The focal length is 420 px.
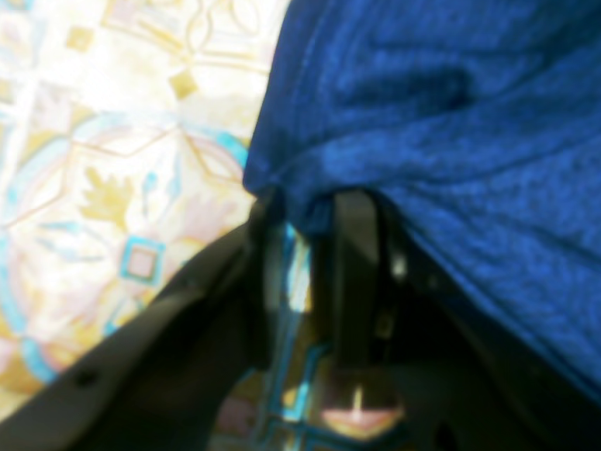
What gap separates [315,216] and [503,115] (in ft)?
0.202

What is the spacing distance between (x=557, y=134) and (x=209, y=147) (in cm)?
10.1

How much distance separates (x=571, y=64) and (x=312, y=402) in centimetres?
12.4

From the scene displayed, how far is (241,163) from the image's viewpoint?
0.127 metres

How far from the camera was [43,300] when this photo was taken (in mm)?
127

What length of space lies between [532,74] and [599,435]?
0.103 metres

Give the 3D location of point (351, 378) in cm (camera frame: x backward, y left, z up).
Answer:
(-12.2, -1.5, -4.5)

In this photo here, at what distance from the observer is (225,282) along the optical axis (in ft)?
0.280

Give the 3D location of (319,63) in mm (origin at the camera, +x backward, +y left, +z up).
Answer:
(-118, -6, 45)

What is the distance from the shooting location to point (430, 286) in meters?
0.081

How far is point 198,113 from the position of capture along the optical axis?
12.9 centimetres

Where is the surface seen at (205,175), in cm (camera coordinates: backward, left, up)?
(-12.7, 2.8, 1.5)

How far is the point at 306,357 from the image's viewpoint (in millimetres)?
123

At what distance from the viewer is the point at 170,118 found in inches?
5.07

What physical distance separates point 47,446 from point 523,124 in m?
0.129

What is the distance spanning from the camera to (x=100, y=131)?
0.424 ft

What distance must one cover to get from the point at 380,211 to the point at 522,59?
0.067 metres

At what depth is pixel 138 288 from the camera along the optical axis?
0.126 meters
